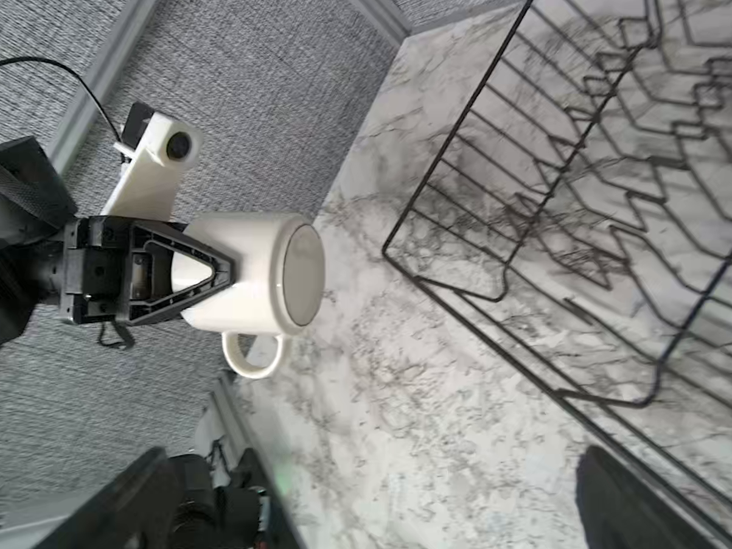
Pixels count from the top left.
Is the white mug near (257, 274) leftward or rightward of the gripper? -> left
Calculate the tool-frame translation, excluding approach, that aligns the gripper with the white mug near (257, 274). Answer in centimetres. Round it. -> left: 7cm and down: 5cm
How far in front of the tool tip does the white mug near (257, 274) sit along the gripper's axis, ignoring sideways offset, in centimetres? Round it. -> ~16cm
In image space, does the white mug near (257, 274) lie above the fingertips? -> yes
